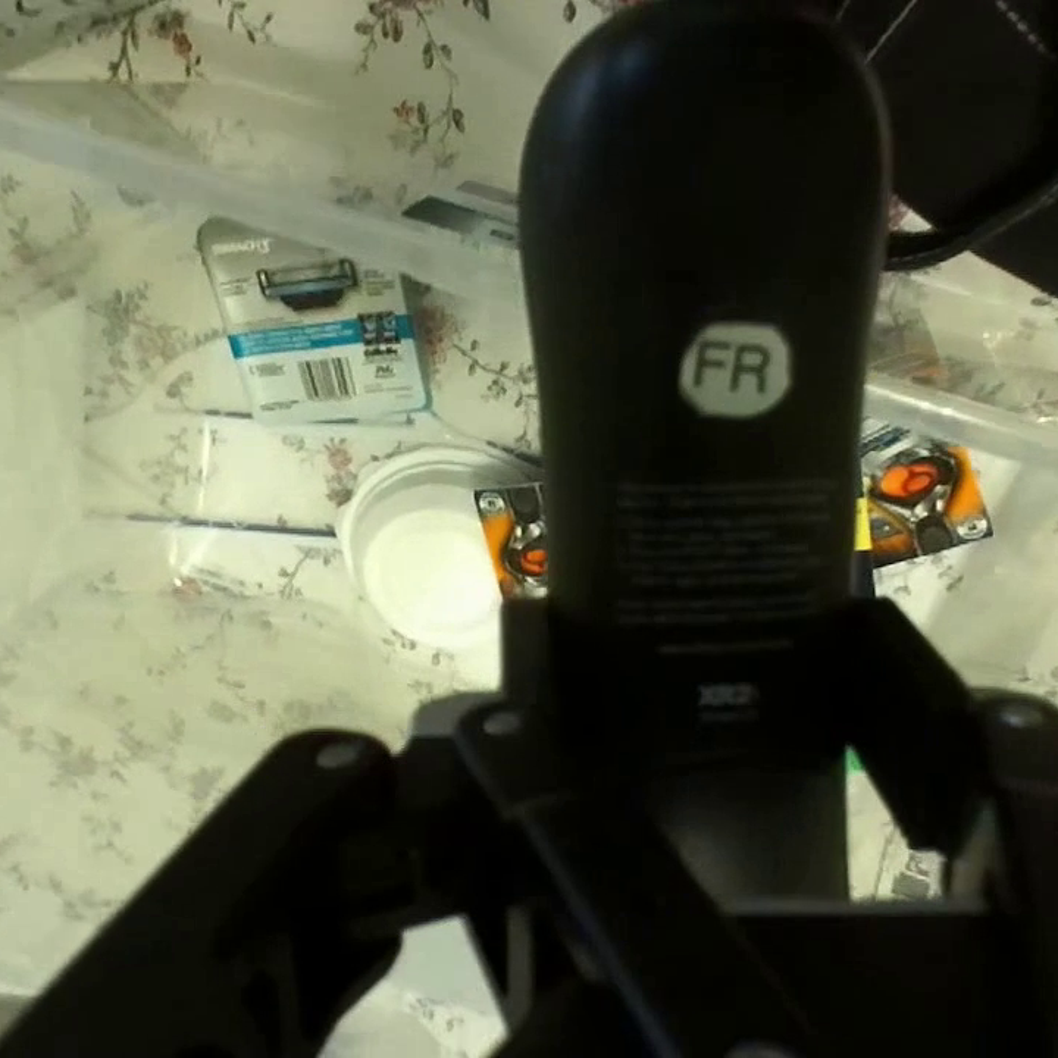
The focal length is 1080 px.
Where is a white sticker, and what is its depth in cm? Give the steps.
Location: (732, 369)
Endpoints: (681, 370), (789, 370)
Apparent span = 789 - 681 = 108 px
Physical span: about 1.4 cm
Depth = focal length * physical span / apparent span = 1080 * 1.4 / 108 = 14.0 cm
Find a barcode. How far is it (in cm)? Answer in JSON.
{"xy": [321, 372], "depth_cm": 57.8}
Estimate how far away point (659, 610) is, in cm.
14.3
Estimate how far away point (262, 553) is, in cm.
66.6
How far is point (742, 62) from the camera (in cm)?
12.2
